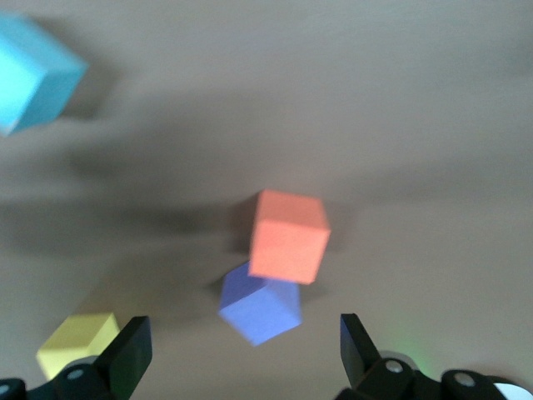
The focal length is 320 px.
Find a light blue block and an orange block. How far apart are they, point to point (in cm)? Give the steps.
Light blue block: at (260, 307), depth ≈ 31.6 cm
Orange block: at (291, 227), depth ≈ 27.0 cm
Difference in the image plane ≈ 8.7 cm
Depth difference = 31.6 - 27.0 = 4.6 cm
Total distance = √(difference in the image plane² + depth difference²) = √(8.7² + 4.6²) = 9.8 cm
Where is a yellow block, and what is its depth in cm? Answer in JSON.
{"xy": [82, 337], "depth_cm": 37.1}
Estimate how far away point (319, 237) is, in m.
0.272
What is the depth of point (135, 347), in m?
0.131
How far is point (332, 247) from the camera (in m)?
0.354
